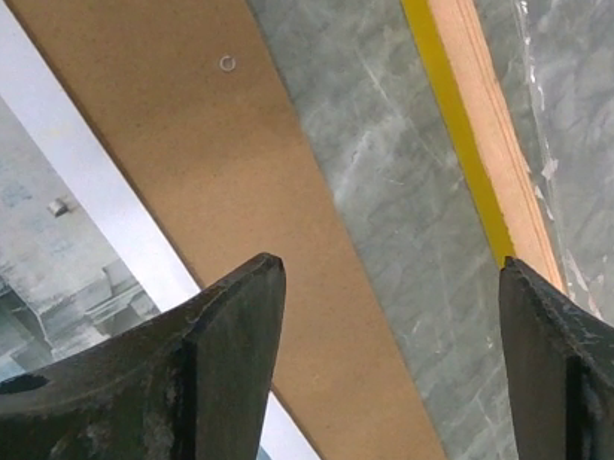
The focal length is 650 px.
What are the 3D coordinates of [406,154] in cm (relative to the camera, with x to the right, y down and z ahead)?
(3.5, -2.7, 22.5)

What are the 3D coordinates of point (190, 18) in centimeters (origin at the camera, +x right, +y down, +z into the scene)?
(-3.3, -6.1, 19.0)

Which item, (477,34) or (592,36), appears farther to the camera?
(592,36)

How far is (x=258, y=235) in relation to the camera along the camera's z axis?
0.216m

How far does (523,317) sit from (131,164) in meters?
0.130

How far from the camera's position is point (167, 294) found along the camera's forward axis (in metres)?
0.213

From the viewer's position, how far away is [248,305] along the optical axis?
121mm

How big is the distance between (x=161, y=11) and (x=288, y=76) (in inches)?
1.66

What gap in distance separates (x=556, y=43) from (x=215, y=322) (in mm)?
184

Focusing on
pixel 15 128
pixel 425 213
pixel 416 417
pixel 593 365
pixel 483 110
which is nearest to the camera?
pixel 593 365

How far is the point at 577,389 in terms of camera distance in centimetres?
7.5

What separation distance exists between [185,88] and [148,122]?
1.5cm

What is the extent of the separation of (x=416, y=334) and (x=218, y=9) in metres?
0.138

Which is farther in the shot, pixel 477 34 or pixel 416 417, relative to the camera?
pixel 416 417

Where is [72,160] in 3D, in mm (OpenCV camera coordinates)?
(-65, -20, 193)

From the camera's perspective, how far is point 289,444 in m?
0.241

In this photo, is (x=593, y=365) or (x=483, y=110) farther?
(x=483, y=110)

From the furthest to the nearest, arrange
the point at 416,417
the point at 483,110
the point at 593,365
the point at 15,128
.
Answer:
the point at 416,417 → the point at 483,110 → the point at 15,128 → the point at 593,365

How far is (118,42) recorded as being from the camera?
188mm

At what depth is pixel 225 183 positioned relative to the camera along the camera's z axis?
8.18 inches

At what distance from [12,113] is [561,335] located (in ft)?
0.514

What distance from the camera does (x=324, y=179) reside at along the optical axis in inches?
8.70

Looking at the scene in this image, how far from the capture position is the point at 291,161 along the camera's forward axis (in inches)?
8.30
